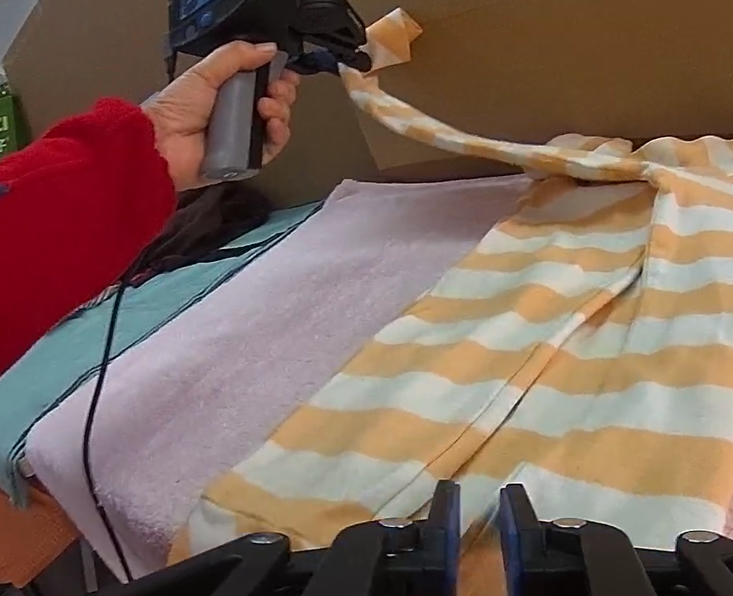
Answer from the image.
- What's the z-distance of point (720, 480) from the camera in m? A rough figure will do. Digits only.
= 0.14
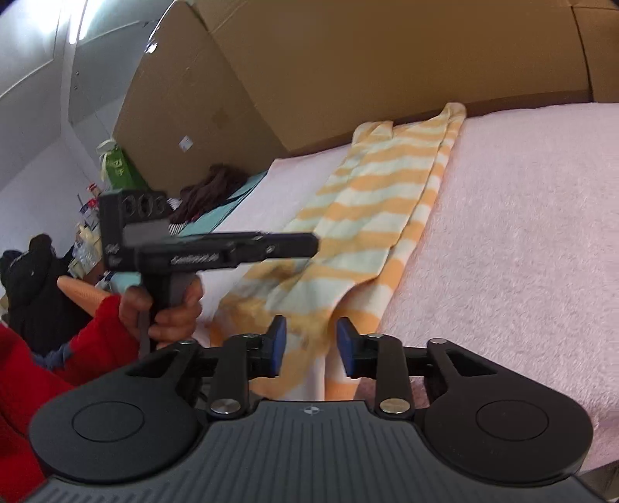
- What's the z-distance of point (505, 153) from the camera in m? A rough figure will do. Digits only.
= 0.25
